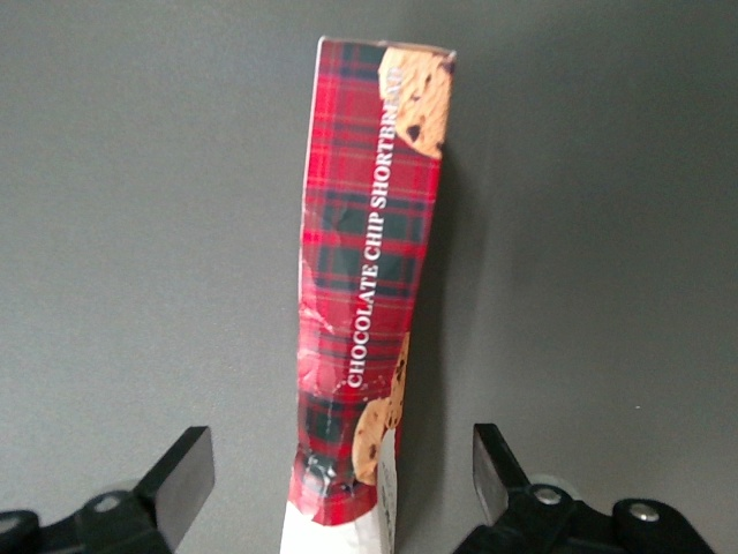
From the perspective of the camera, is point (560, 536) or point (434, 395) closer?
point (560, 536)

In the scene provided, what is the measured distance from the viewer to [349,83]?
0.424ft

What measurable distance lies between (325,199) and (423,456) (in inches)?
6.09

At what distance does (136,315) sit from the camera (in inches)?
8.61

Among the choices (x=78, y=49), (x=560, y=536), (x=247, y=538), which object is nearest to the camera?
(x=560, y=536)

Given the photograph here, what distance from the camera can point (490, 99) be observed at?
0.210 meters

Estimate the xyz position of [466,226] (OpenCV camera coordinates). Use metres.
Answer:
(0.045, -0.027, 0.216)

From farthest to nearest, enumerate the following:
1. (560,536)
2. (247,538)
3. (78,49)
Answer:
(247,538)
(78,49)
(560,536)

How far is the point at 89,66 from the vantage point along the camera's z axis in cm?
20.5

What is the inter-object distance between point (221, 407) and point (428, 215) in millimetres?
154

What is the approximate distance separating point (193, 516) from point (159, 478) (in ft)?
0.081

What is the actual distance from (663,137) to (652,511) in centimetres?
18.6

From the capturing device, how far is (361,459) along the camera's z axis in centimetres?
13.8

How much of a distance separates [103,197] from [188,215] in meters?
0.041

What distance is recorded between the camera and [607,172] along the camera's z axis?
214 millimetres

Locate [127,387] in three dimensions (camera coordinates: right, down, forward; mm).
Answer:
(-122, 52, 222)

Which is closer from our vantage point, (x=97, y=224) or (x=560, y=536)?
(x=560, y=536)

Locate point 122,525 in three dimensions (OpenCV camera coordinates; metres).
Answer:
(-0.053, 0.052, 0.095)

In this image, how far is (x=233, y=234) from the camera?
0.215 metres

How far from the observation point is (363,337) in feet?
0.433

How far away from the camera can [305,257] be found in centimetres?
13.5

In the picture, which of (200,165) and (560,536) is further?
(200,165)

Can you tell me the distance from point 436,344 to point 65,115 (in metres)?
0.207
